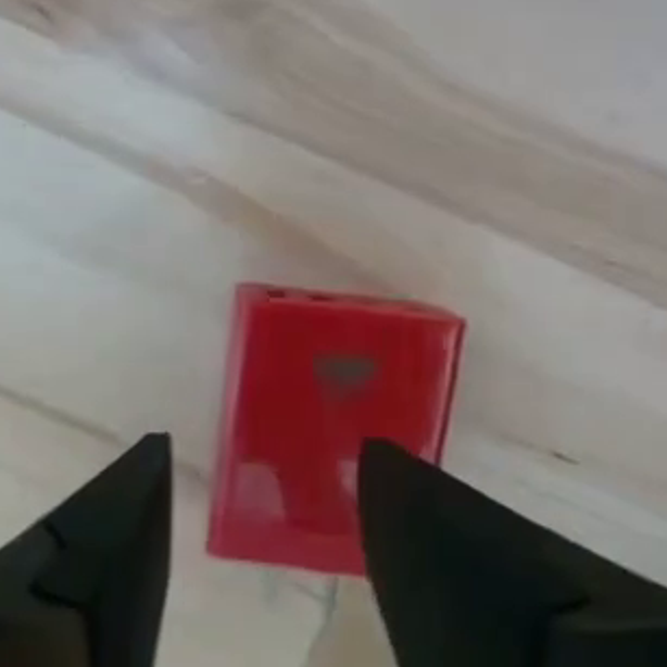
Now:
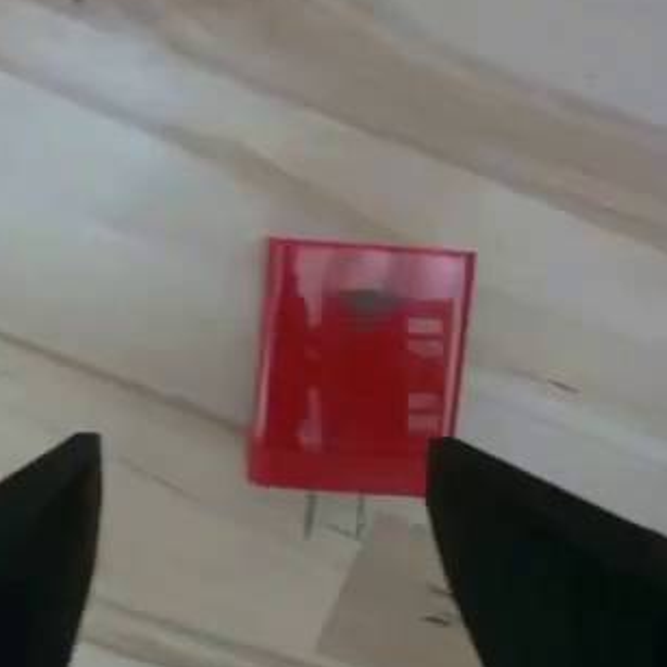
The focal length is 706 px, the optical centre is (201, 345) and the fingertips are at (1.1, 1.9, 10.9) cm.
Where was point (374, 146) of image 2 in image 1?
[367, 188]
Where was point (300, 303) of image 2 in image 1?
[272, 363]
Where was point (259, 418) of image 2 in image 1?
[223, 484]
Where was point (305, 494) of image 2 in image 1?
[268, 567]
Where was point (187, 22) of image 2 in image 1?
[167, 44]
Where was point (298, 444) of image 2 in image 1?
[264, 515]
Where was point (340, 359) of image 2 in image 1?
[311, 428]
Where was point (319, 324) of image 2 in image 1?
[291, 388]
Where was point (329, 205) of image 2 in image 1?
[314, 249]
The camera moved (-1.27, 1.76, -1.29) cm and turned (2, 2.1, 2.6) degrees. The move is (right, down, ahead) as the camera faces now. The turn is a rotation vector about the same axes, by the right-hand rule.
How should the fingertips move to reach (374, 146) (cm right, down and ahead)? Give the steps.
In image 1: (367, 188)
Lens distortion: small
Without the rotation = (367, 188) rotated by (-2, -2.1, -2.6) degrees = (332, 208)
Disparity in y = 208 - 146 = 62 px
Pixels from centre = 208 - 345 = -137 px
Depth = (focal length * move down - pixels from centre * move ahead) / disparity = (706 * 1.76 - (-137) * (-1.29)) / 62 = (1242.56 - 176.73) / 62 = 1065.83 / 62 = 17.2 cm
Right of the camera = (x - centre x) * depth / focal length = (374 - 201) * 17.2 / 706 = 4.2 cm
Down from the camera = (y - centre y) * depth / focal length = (146 - 345) * 17.2 / 706 = -4.8 cm
Offset = (right, down, depth) - fingertips = (4.2, -4.8, 17.2) - (1.1, 1.9, 10.9) = (3.1, -6.7, 6.3) cm
Between the fingers? no
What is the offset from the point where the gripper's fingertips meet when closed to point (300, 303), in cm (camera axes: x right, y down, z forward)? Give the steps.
In image 1: (272, 363)
Lens distortion: small
Without the rotation = (272, 363) rotated by (-2, -2.1, -2.6) degrees = (247, 385)
Disparity in y = 385 - 303 = 82 px
Pixels from centre = 385 - 345 = 40 px
Depth = (focal length * move down - pixels from centre * move ahead) / disparity = (706 * 1.76 - 40 * (-1.29)) / 82 = (1242.56 - (-51.6)) / 82 = 1294.16 / 82 = 15.8 cm
Right of the camera = (x - centre x) * depth / focal length = (300 - 201) * 15.8 / 706 = 2.2 cm
Down from the camera = (y - centre y) * depth / focal length = (303 - 345) * 15.8 / 706 = -0.9 cm
Offset = (right, down, depth) - fingertips = (2.2, -0.9, 15.8) - (1.1, 1.9, 10.9) = (1.1, -2.8, 4.9) cm
Between the fingers? no
